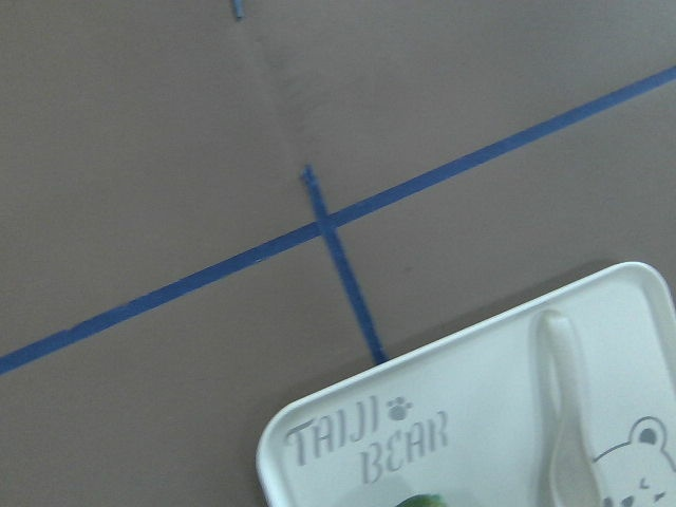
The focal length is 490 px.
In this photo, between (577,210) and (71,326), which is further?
(577,210)

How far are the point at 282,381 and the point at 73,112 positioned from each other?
21.1cm

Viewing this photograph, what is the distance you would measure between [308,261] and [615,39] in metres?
0.287

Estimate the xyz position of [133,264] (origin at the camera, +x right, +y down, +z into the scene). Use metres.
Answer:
(-0.126, 0.005, 0.302)

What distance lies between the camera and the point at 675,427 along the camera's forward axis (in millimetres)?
366

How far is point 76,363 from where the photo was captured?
0.294 meters

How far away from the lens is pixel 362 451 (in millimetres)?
323

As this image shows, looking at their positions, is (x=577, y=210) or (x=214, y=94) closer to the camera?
(x=214, y=94)

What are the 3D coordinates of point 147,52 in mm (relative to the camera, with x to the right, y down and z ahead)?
(-120, -128, 308)

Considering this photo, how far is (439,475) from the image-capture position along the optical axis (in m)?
0.331

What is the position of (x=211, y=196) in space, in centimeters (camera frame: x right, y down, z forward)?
(-8.1, -3.8, 31.2)

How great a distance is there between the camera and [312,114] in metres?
0.326

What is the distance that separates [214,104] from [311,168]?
73mm

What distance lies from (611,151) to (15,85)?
0.404 m

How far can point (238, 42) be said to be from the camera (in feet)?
1.045

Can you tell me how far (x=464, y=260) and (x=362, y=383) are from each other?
110 mm

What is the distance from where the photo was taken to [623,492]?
355 mm

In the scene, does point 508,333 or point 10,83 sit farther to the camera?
point 508,333

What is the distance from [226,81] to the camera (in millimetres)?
316

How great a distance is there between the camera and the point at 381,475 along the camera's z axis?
1.064 feet

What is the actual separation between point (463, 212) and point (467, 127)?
0.199 ft
